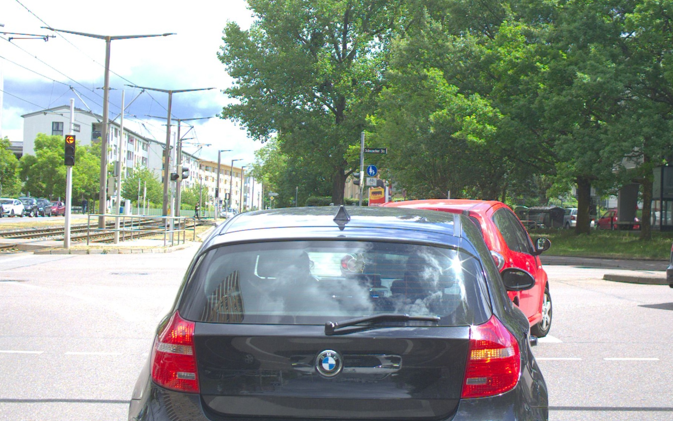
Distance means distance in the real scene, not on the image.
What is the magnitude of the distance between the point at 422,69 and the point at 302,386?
161 feet

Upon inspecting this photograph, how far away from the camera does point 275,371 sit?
4.69m

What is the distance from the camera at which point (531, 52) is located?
151 feet

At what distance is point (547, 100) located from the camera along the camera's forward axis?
42.7 meters

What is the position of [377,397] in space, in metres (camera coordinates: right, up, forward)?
(0.15, -0.67, 4.63)

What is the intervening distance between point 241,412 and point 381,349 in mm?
560

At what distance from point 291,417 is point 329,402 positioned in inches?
6.1

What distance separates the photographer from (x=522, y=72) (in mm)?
45454

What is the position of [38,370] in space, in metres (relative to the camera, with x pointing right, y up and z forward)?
(-2.50, -1.33, 10.69)

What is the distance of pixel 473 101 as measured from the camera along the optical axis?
44.7 m

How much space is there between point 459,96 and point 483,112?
1026 mm

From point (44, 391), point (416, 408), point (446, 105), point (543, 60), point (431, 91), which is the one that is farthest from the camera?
point (431, 91)

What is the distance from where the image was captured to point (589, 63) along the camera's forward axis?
141 feet

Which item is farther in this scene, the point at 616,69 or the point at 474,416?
the point at 616,69

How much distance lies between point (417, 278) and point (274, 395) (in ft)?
5.32

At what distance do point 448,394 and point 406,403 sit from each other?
152 mm

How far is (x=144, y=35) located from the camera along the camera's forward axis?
63.1 metres

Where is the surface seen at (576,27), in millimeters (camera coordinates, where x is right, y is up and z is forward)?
(8488, 6424, 45050)

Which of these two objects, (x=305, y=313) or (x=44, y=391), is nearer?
(x=305, y=313)

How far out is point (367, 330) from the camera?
4.67 metres

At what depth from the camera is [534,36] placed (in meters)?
47.6

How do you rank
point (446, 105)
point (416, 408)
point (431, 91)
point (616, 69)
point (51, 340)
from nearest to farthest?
point (416, 408) < point (51, 340) < point (616, 69) < point (446, 105) < point (431, 91)

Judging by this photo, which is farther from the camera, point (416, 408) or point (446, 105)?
point (446, 105)
